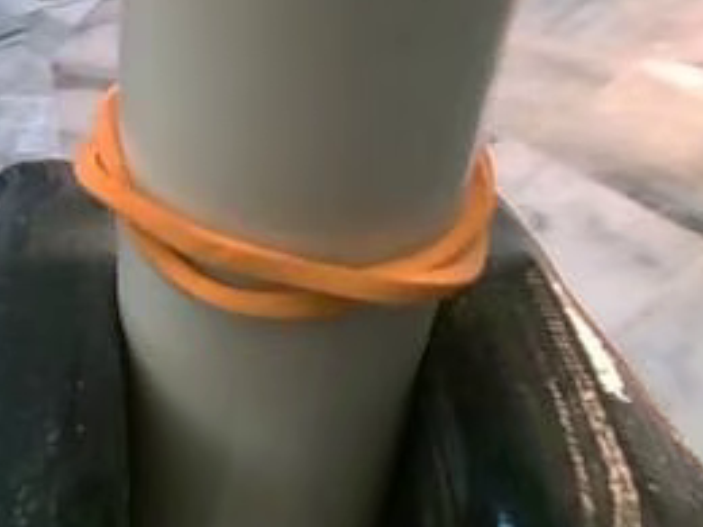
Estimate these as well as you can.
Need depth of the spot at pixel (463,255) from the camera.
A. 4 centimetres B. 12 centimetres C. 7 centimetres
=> C
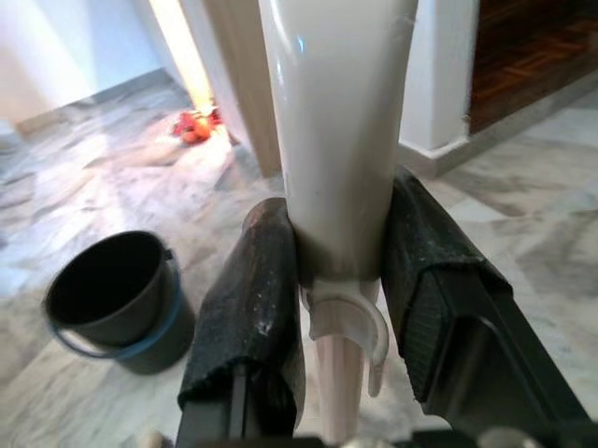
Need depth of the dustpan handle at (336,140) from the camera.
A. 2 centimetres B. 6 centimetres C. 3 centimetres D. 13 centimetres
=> B
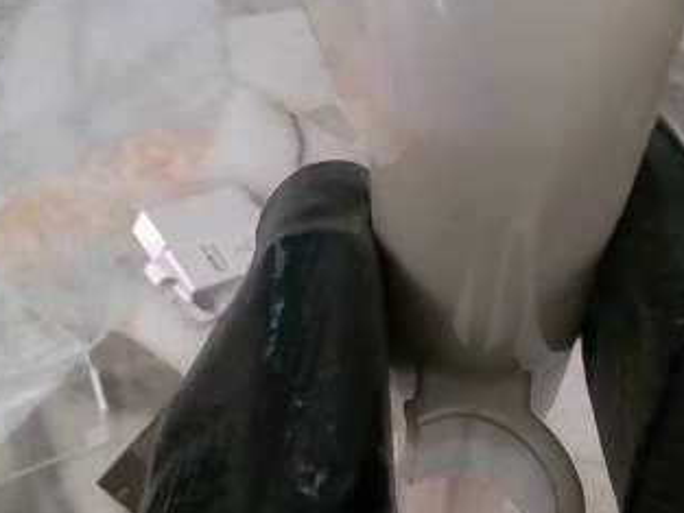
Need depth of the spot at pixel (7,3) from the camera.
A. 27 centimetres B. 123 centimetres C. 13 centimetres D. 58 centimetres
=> B
